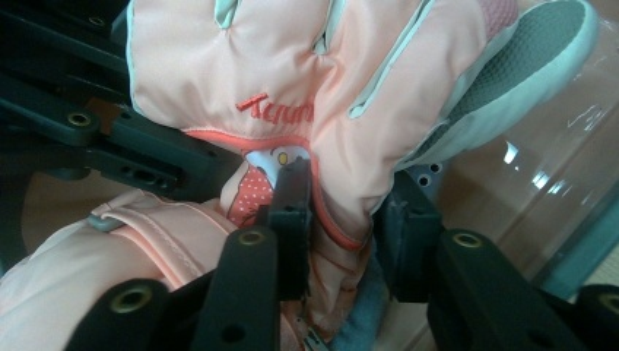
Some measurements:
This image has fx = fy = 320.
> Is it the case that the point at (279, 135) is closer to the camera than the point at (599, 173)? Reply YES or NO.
YES.
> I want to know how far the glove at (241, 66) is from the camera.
Approx. 88 millimetres.
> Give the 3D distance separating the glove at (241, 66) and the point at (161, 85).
Approx. 26 millimetres.
